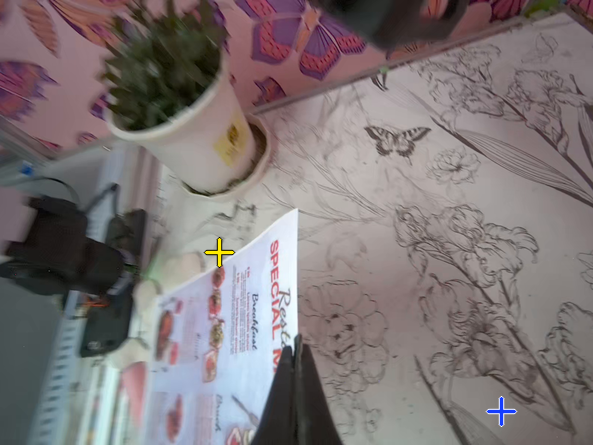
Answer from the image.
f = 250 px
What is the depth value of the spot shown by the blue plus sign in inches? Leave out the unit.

8.8

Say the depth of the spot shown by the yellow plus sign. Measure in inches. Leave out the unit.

13.9

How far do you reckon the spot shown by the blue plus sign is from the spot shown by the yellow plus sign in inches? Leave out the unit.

13.2

